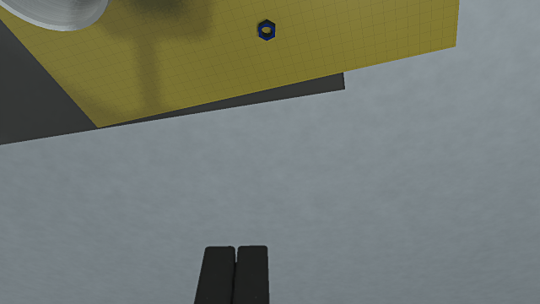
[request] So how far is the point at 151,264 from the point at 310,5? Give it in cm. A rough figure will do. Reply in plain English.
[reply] The 3D distance between the point at 151,264 and the point at 310,5 comes to 232 cm.
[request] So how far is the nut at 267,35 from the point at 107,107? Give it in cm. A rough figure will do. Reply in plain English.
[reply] The 3D distance between the nut at 267,35 and the point at 107,107 comes to 18 cm.
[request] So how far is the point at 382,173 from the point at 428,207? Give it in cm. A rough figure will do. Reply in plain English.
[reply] The 3D distance between the point at 382,173 and the point at 428,207 comes to 37 cm.
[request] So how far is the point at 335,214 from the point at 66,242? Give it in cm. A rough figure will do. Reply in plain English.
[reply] The 3D distance between the point at 335,214 and the point at 66,242 comes to 158 cm.
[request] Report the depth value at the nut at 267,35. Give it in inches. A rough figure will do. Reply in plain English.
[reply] The nut at 267,35 has a depth from the camera of 11 in.
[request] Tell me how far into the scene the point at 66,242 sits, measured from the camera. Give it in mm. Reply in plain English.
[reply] The camera sees the point at 66,242 at a depth of 2101 mm.
